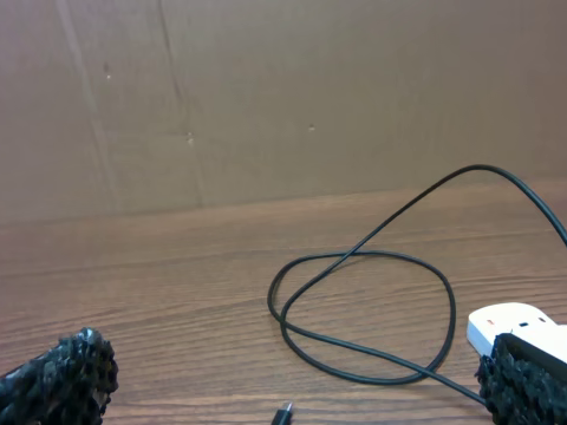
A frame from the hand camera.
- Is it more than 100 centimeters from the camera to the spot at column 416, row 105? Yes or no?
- No.
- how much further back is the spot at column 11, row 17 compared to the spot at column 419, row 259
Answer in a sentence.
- The distance from the camera to the spot at column 11, row 17 exceeds that to the spot at column 419, row 259 by 11.6 centimeters.
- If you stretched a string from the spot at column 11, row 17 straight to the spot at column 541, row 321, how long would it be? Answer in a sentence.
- The spot at column 11, row 17 and the spot at column 541, row 321 are 74.5 centimeters apart.
